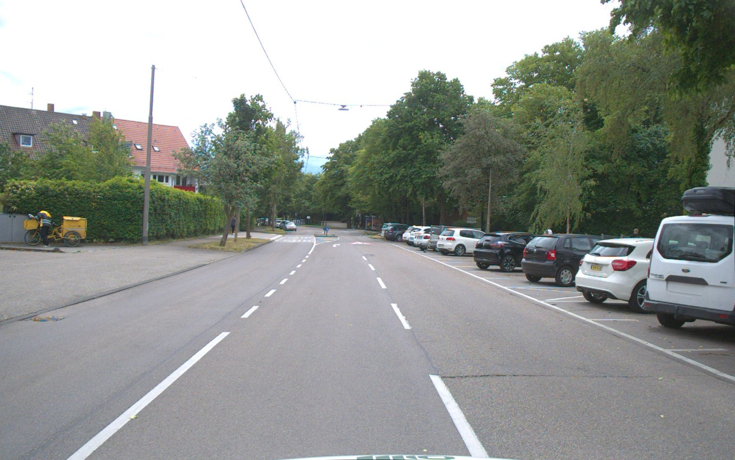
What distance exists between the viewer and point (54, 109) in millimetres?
67117

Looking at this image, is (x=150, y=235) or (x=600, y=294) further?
(x=150, y=235)

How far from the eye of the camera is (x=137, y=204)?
3007 cm

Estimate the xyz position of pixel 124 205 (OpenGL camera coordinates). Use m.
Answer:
(-11.95, 0.96, -29.73)

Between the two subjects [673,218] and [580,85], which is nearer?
[673,218]

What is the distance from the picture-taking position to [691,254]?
9.58 metres

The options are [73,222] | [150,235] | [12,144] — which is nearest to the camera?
[73,222]

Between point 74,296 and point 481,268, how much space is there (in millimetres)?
15378

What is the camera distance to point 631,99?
24.2 metres

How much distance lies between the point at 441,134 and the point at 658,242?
147 ft

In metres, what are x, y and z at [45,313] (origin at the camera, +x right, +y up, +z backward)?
(-5.46, -1.38, -10.31)

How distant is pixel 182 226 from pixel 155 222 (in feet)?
19.6

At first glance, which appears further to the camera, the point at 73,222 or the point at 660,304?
the point at 73,222

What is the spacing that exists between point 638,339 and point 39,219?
989 inches

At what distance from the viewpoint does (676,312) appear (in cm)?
955

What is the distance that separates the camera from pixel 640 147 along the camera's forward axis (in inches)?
1712

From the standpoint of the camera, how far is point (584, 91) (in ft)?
72.9

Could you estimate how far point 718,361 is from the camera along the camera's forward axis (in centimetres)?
746

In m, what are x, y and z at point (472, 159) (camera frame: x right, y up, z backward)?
(6.77, 4.35, -42.47)

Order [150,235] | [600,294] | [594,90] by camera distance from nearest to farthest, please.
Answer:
[600,294]
[594,90]
[150,235]

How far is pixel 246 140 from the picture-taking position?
32.8 m

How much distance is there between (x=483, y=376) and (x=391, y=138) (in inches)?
2068

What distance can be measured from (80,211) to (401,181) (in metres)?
30.4
